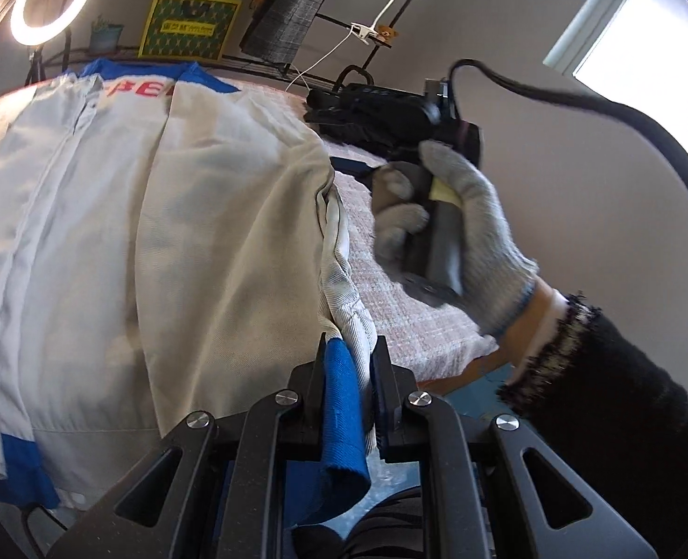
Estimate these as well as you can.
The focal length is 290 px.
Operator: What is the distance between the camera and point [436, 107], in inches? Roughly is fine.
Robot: Approx. 7 in.
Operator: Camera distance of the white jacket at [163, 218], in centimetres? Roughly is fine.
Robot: Approx. 20 cm.
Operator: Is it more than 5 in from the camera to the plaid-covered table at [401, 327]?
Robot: Yep.
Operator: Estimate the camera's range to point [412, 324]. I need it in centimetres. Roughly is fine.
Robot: Approx. 29 cm.
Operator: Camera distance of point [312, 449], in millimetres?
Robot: Approx. 67 mm.
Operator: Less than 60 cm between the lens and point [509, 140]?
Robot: Nope.
